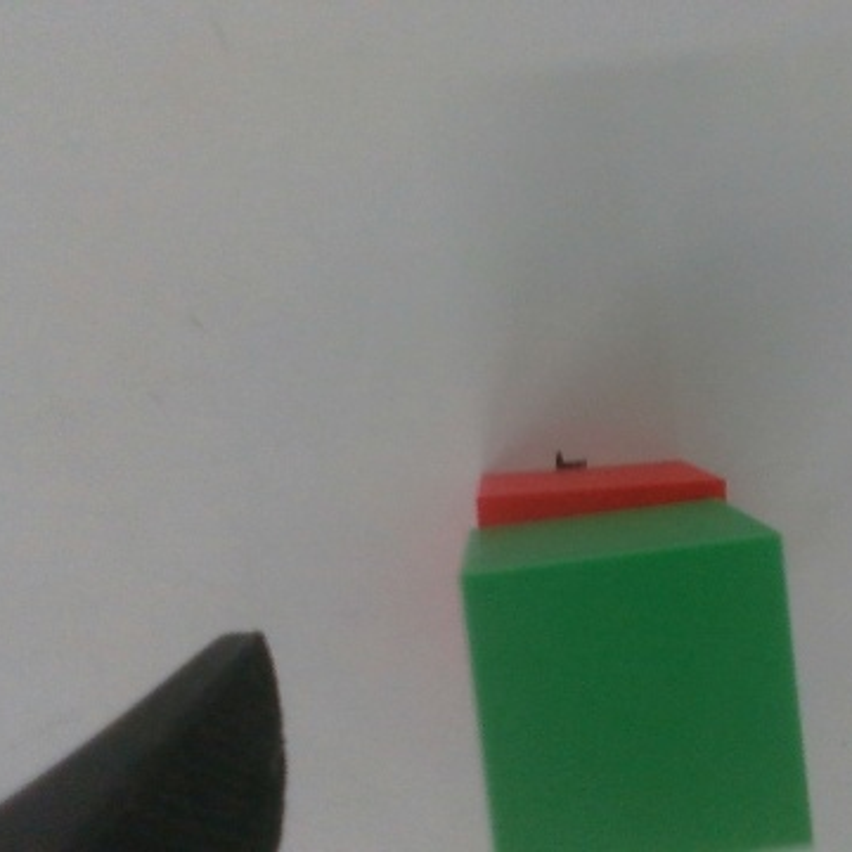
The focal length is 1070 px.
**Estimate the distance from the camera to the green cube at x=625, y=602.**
143 mm

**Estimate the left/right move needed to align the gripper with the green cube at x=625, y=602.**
Right: 2 mm

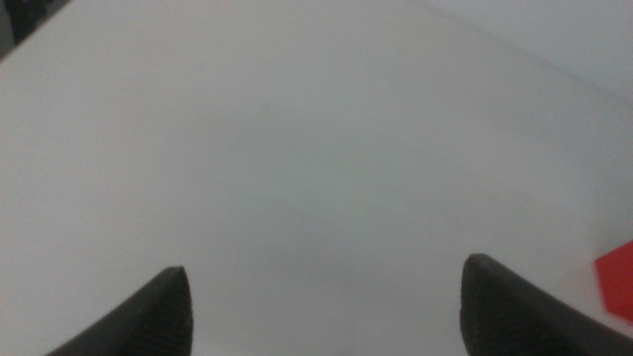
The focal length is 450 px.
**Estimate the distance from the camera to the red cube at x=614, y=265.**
371 mm

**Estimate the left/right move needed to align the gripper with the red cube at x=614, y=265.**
Right: 243 mm

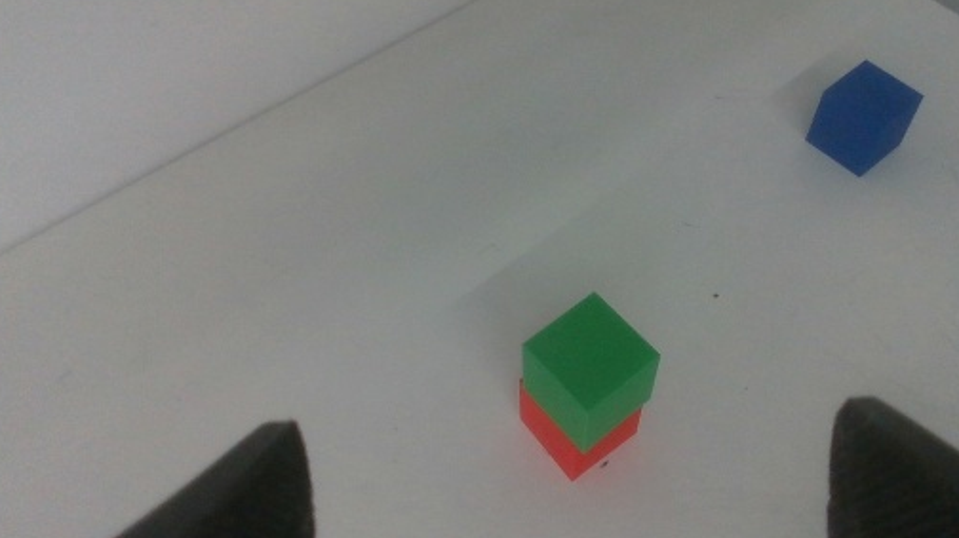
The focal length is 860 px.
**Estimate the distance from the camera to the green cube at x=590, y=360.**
422 mm

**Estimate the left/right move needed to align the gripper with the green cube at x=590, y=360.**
Right: 16 mm

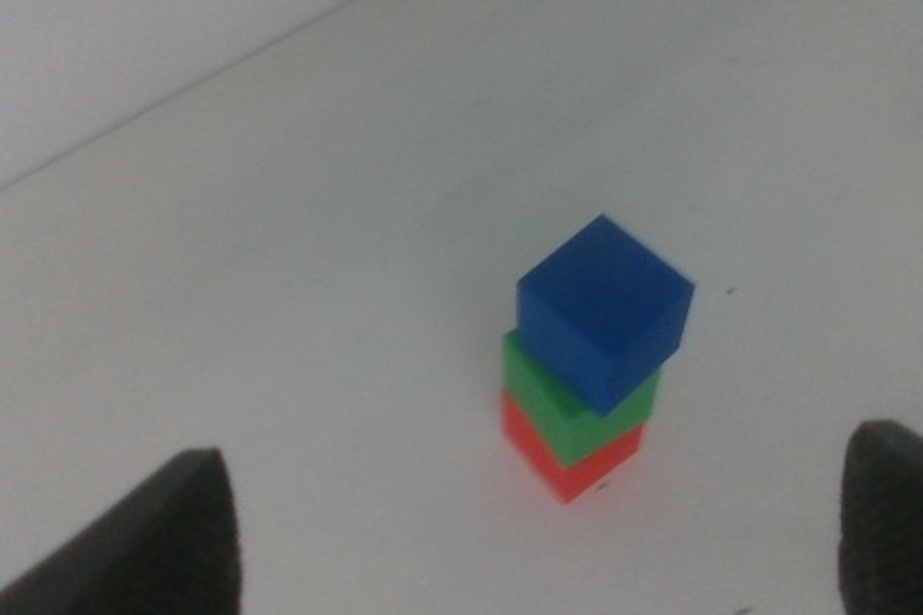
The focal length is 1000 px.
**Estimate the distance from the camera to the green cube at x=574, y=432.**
418 mm

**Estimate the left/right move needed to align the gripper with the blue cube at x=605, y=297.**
Right: 31 mm

